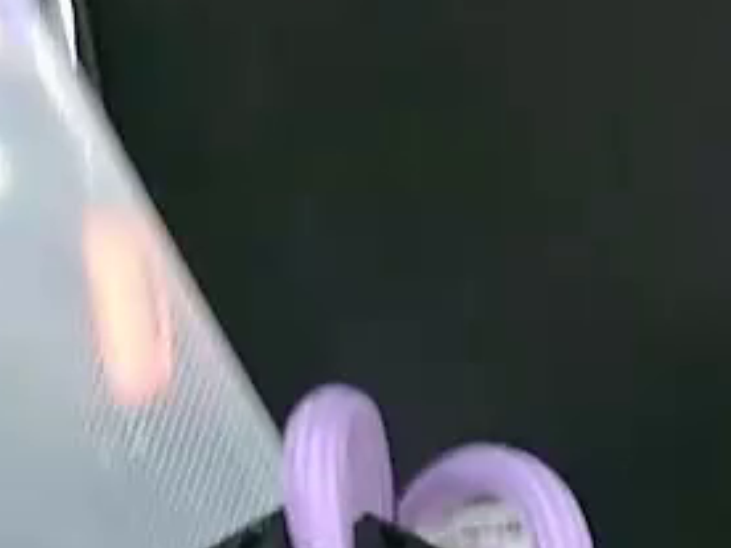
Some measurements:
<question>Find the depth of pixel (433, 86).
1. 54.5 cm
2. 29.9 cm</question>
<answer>2.</answer>
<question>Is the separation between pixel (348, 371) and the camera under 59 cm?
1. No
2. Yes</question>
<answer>2.</answer>
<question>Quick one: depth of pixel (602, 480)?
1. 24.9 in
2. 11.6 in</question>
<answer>2.</answer>
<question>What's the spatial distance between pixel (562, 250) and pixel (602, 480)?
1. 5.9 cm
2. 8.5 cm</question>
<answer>1.</answer>
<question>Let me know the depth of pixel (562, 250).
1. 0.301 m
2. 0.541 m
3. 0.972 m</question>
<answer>1.</answer>
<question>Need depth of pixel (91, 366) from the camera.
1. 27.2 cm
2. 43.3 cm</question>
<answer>1.</answer>
